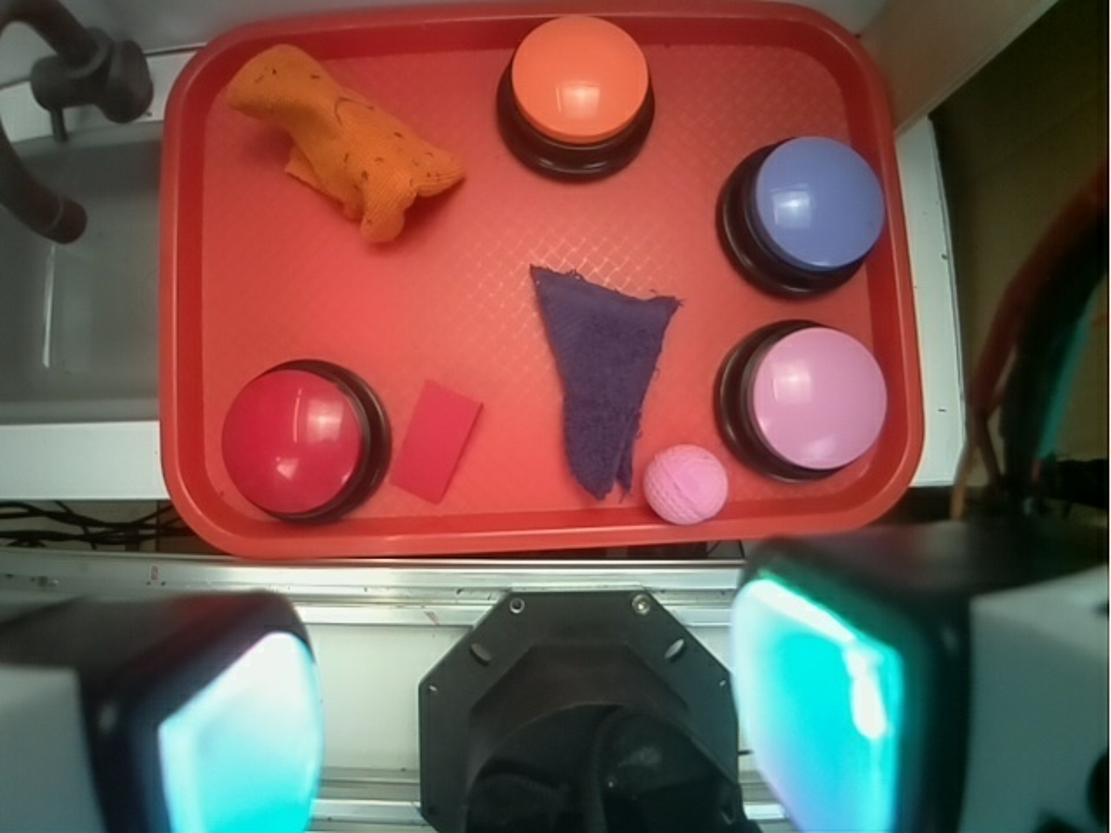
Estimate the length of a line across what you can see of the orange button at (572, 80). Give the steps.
True size ≈ 7.2 cm
Opposite edges: (511, 80), (650, 80)
Size in the image = 650 - 511 = 139 px
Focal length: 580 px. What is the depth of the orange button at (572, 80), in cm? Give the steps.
Distance from the camera = focal length * true size / size in the image = 580 * 7.2 / 139 = 30.0 cm
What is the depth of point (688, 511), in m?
0.281
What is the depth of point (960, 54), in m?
0.249
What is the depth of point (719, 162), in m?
0.321
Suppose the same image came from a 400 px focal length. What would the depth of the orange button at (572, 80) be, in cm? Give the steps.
Distance from the camera = focal length * true size / size in the image = 400 * 7.2 / 139 = 20.7 cm
